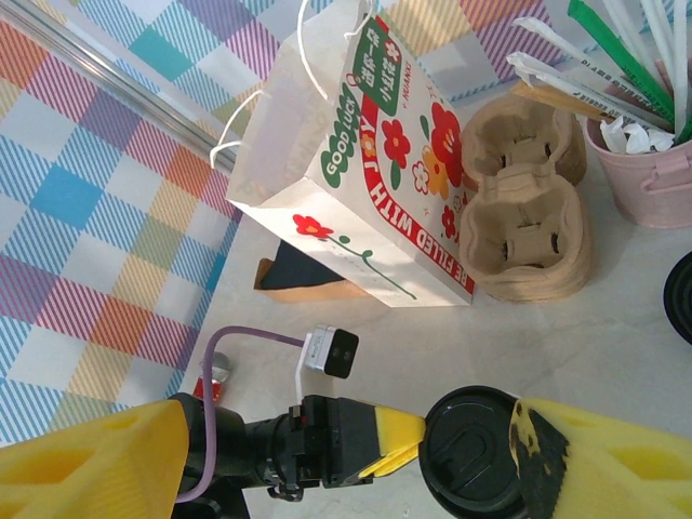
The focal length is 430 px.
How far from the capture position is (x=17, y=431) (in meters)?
0.66

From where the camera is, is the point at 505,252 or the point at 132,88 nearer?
the point at 505,252

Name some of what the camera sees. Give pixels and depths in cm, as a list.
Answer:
- bag [346, 184]: 33.2 cm
- lidded cup [473, 446]: 28.5 cm

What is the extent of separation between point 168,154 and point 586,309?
2.675 ft

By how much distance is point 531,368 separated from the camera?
1.337 ft

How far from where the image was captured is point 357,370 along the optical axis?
0.54m

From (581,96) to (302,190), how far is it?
23.2 cm

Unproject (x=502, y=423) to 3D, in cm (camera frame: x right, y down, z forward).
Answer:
(10.7, 10.8, 28.0)

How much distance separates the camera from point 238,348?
28.58 inches

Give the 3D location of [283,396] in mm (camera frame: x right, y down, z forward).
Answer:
(-82, 193, 606)

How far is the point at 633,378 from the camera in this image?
0.35 metres

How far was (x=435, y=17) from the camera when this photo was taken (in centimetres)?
56.1

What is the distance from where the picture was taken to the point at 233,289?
2.693 ft

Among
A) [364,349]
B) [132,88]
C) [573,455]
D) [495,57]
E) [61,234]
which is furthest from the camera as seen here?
[132,88]

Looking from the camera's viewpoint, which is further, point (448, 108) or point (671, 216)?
point (448, 108)

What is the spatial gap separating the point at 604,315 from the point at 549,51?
375mm

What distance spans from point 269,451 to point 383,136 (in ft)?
0.92

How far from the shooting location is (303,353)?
1.213 feet
